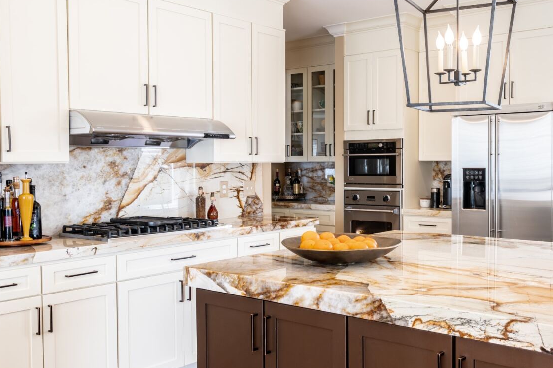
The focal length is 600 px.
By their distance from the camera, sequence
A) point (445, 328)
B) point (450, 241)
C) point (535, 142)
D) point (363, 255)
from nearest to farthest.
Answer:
point (445, 328) → point (363, 255) → point (450, 241) → point (535, 142)

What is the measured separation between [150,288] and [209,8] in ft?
6.29

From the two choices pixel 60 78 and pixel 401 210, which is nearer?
pixel 60 78

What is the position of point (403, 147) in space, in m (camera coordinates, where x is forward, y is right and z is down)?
(5.23, 1.13, -0.32)

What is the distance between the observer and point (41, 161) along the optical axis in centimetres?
334

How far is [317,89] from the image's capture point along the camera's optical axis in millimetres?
6133

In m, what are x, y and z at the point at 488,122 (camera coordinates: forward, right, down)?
(4.62, 1.69, -0.49)

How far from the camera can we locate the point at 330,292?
186 cm

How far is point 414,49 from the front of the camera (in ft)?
17.4

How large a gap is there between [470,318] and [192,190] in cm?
312

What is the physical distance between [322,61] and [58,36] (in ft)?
10.6

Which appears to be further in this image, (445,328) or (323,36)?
(323,36)

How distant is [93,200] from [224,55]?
4.36ft

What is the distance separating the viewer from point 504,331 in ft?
4.89

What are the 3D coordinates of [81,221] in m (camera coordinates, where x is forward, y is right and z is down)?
(3.81, -1.18, 0.23)

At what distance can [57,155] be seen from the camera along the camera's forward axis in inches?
134

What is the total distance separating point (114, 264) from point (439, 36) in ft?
7.20

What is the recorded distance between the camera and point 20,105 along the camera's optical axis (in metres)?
3.25

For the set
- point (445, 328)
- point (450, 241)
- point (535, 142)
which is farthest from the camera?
point (535, 142)

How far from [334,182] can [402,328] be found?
432 cm

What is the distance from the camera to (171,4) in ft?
12.9

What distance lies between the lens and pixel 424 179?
557 centimetres

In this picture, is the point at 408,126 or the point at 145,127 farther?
the point at 408,126
